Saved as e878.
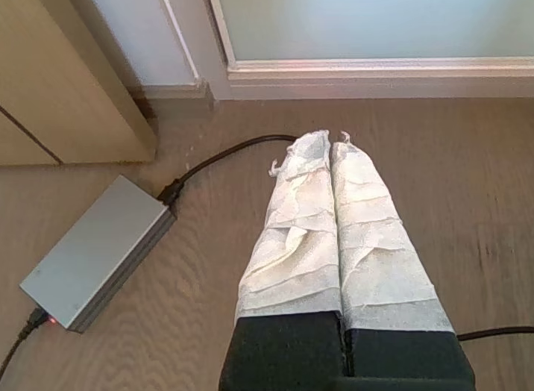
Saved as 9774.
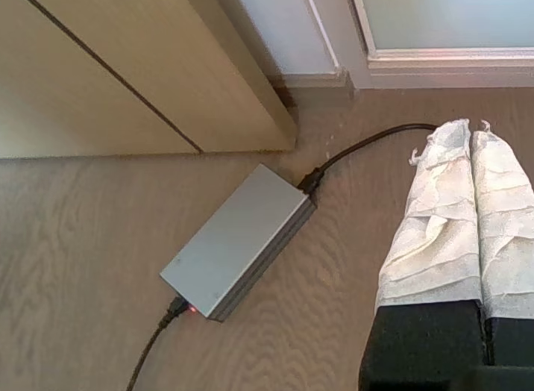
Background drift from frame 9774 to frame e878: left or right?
Left.

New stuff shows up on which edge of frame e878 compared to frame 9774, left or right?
Right.

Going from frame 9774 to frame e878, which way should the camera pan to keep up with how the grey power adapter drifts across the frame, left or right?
Left.

